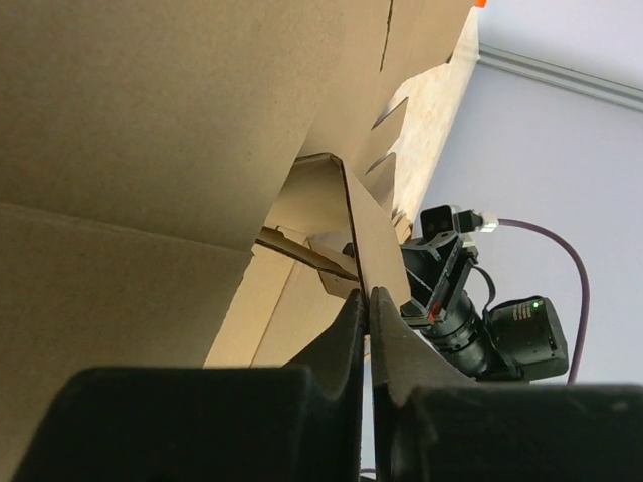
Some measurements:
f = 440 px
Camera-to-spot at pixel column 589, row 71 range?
That's 722 millimeters.
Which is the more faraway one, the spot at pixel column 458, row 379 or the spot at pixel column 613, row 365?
The spot at pixel column 613, row 365 lies farther out.
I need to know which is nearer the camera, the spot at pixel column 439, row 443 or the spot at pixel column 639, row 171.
The spot at pixel column 439, row 443 is the nearer one.
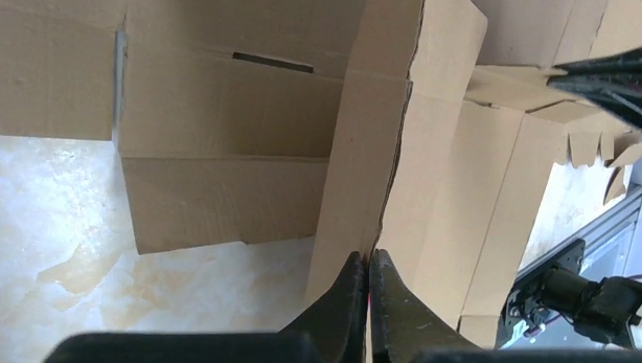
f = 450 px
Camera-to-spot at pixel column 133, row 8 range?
That's 252 millimeters.
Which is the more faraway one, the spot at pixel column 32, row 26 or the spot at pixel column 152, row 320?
The spot at pixel column 152, row 320 lies farther out.
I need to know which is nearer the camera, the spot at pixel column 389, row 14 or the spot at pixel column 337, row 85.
The spot at pixel column 389, row 14 is the nearer one.
